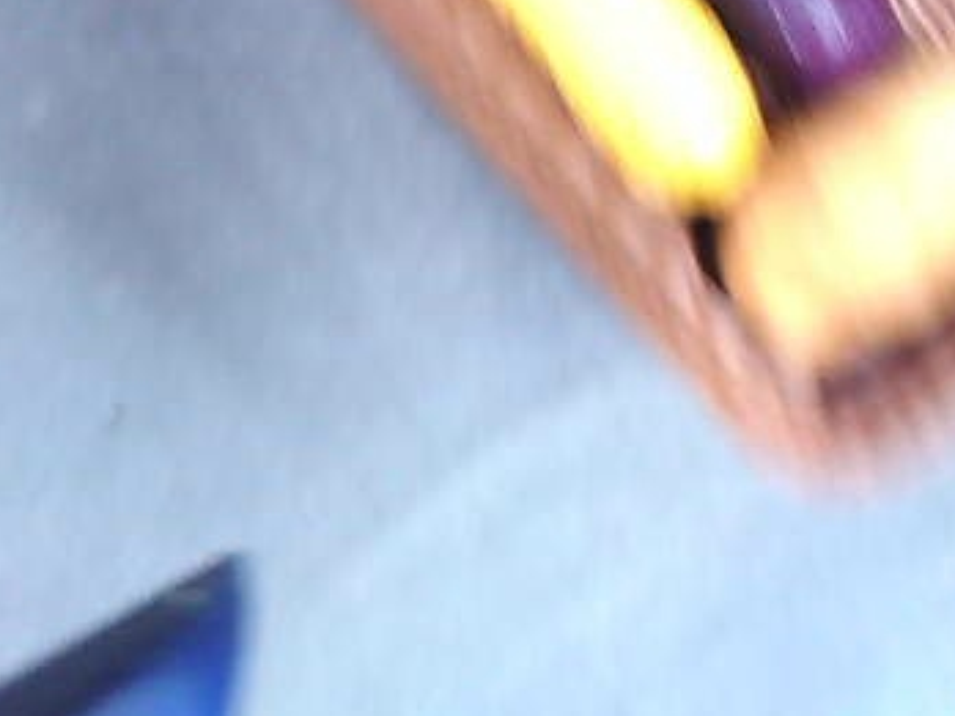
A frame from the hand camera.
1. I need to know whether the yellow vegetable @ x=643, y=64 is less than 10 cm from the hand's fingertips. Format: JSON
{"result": false}
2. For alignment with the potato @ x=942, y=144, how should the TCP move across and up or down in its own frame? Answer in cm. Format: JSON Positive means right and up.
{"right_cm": 8.3, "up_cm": 0.7}
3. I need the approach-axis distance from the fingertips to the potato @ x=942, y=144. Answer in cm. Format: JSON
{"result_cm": 19.9}
